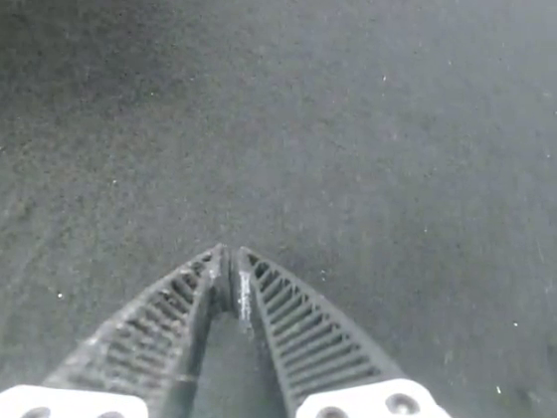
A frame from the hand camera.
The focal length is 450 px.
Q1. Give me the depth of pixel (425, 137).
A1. approximately 8.8 inches

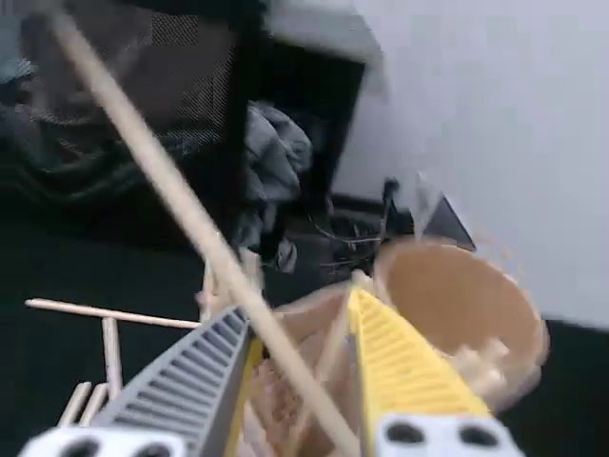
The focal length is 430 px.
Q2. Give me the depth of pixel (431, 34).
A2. approximately 52.6 inches

